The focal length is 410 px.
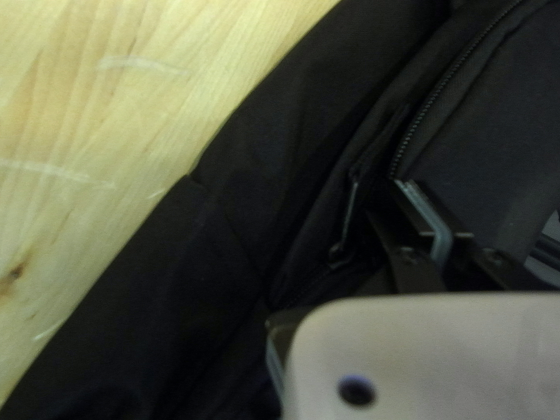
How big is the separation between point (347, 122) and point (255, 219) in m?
0.064

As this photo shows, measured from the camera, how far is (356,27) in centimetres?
19.5

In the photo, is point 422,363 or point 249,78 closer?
point 422,363

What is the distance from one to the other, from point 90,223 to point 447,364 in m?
0.138

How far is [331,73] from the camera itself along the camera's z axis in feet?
0.631

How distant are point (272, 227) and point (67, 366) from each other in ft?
0.354

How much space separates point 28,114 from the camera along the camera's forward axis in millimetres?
121

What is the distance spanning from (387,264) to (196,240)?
0.087 metres

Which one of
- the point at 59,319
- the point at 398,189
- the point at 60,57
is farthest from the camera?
the point at 59,319

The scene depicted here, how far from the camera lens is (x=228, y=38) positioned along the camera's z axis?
0.162 metres

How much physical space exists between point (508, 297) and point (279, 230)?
0.115 meters

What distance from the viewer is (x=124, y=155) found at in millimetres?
155

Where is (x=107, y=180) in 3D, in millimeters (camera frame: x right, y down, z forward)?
(-68, -12, 155)

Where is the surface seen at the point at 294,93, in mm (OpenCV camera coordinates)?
(6, -53, 186)

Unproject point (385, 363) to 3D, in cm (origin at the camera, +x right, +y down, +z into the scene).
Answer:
(1.7, 2.6, 7.1)

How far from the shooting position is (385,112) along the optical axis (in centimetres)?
18.9

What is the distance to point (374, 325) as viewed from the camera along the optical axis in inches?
3.02

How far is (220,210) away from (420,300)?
112 millimetres

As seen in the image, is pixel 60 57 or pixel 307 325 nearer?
pixel 307 325

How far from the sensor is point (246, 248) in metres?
0.187

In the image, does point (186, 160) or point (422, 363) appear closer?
point (422, 363)

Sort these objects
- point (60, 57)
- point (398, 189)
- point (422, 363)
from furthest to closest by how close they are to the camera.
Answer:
point (398, 189) → point (60, 57) → point (422, 363)

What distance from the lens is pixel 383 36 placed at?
0.200m
